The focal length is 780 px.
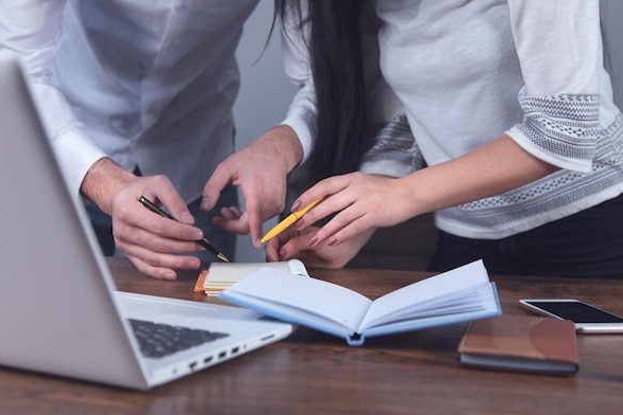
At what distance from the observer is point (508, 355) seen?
0.71 m

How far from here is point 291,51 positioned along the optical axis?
4.98 feet

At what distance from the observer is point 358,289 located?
42.1 inches

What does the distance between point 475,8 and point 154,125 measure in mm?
758

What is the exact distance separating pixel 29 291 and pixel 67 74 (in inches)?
45.2

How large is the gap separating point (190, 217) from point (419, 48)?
1.57 feet

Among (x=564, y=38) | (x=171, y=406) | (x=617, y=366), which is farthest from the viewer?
(x=564, y=38)

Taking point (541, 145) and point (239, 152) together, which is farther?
point (239, 152)

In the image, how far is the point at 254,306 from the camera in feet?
2.66

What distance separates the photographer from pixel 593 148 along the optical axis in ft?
3.55

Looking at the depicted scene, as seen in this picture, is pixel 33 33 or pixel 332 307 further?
pixel 33 33

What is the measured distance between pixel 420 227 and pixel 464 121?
670 millimetres

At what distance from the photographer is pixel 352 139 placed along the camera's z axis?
1425 millimetres

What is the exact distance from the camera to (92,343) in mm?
595

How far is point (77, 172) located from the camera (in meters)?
1.24

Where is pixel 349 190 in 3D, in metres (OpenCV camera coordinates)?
(0.05, -0.02, 1.09)

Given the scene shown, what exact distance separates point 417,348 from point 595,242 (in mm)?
639

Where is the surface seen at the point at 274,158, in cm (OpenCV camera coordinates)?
(-6, -8, 129)

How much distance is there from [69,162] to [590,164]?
0.80 meters

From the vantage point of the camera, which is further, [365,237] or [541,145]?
[365,237]

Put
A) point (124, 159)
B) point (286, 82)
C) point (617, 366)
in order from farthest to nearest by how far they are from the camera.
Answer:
point (286, 82), point (124, 159), point (617, 366)

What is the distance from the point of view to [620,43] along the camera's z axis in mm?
2100

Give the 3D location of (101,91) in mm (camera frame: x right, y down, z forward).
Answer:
(-443, -244, 1634)
